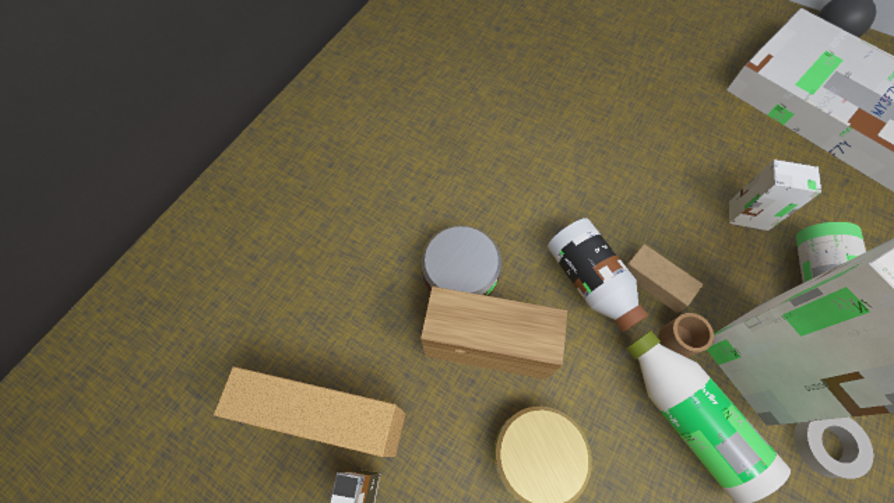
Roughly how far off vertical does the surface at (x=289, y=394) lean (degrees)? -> 90 degrees
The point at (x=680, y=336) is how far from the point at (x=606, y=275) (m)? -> 0.110 m
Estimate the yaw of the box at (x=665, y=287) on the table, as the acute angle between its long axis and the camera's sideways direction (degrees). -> 41 degrees
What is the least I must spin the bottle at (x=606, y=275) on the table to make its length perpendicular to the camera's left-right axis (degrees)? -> 28 degrees
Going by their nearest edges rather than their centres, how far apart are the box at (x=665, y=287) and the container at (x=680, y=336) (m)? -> 0.011 m
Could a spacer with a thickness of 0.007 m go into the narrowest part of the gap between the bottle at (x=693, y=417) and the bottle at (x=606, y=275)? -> Yep
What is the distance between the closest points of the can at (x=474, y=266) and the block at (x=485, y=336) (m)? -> 0.007 m
